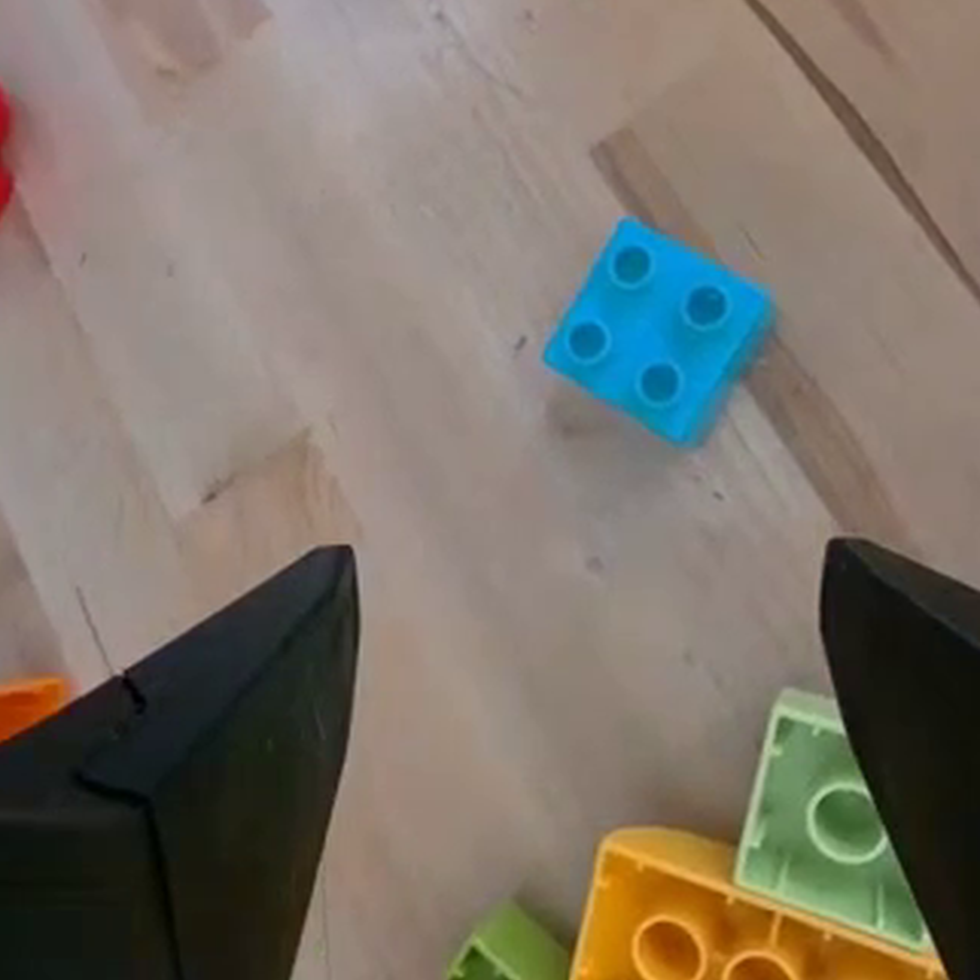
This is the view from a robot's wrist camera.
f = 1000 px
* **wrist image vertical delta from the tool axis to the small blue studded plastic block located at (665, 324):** Up: 0.4 in
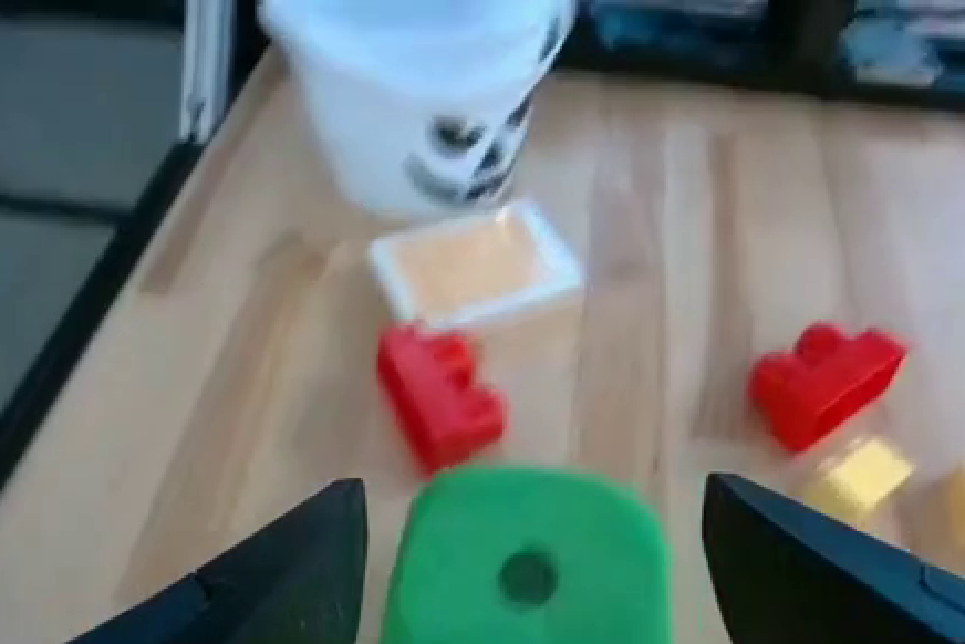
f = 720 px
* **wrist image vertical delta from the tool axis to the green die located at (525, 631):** Down: 2.8 in
